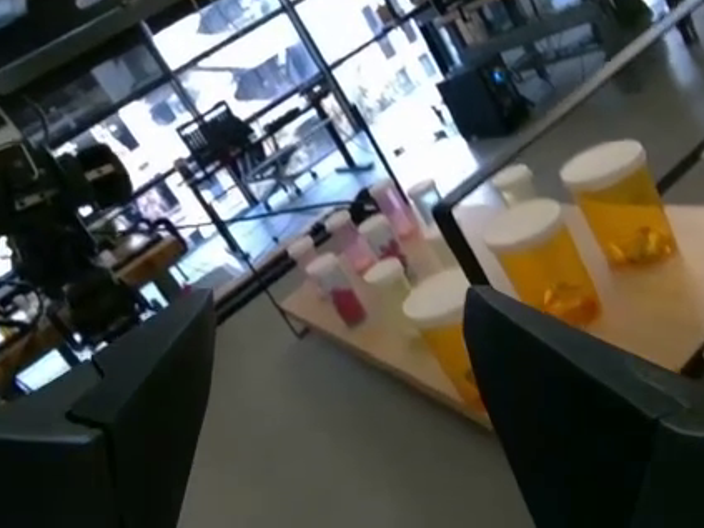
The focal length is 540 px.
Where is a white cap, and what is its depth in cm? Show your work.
Pixel: (613, 159)
Opposite edges: (564, 184), (641, 145)
Size in the image = √((641 − 564)² + (184 − 145)²) = 86 px
Actual size ≈ 4.7 cm
Distance from the camera = focal length × actual size ÷ size in the image = 540 × 4.7 ÷ 86 = 29.5 cm
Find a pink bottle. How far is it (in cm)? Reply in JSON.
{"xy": [361, 252], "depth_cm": 38.5}
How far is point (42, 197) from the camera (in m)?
0.592
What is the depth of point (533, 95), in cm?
296.8
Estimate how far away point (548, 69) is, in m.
3.122
